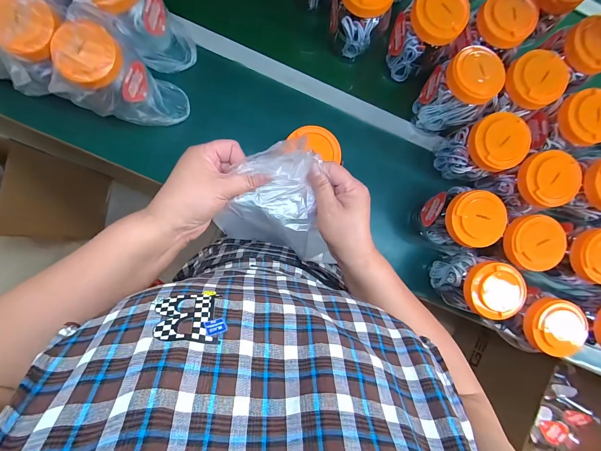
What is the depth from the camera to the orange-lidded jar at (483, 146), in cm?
51.6
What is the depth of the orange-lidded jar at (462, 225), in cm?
52.2
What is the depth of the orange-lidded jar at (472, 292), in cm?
51.5
